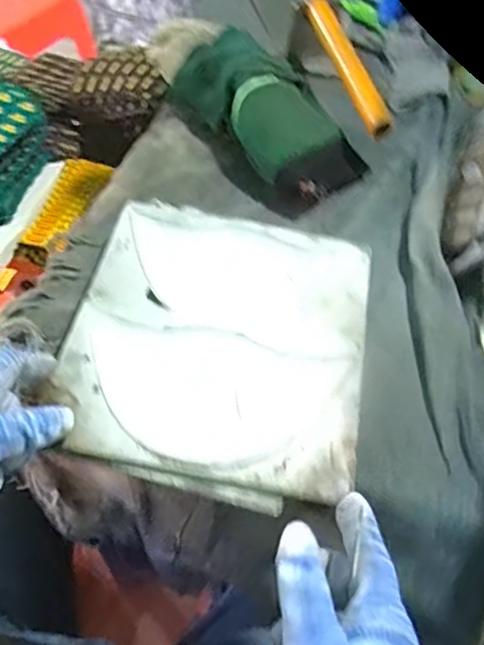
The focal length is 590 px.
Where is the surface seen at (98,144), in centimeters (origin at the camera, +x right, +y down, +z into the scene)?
(-22.2, -27.5, 91.9)

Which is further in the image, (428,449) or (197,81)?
(197,81)

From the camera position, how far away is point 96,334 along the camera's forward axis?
16.52 inches

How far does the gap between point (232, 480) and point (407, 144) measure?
0.413m

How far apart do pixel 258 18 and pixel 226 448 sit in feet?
1.954

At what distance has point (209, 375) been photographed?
40.9 cm

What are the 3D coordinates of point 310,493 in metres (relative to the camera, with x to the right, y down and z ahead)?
(0.042, 0.106, 0.362)

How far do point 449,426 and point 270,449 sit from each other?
144 millimetres

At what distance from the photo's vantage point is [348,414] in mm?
394

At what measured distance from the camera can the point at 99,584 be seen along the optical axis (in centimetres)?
103.1

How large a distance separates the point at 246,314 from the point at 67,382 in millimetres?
138

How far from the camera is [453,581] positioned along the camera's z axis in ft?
1.295

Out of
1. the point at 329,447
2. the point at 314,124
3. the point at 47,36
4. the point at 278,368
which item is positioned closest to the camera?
the point at 329,447

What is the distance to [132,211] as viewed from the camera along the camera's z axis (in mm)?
492

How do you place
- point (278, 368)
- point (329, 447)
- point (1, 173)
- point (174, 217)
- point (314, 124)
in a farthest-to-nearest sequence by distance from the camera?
point (1, 173)
point (314, 124)
point (174, 217)
point (278, 368)
point (329, 447)

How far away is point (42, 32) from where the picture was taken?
4.200ft

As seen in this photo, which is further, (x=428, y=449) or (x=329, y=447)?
(x=428, y=449)

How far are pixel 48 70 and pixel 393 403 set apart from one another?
33.84 inches

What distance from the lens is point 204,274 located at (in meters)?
0.462

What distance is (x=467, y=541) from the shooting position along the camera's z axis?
39.4 centimetres

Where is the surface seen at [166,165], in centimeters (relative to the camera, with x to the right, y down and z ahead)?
(-7.4, -15.4, 58.2)

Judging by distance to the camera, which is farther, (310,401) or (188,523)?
(188,523)

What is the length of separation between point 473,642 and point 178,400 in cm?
26.3
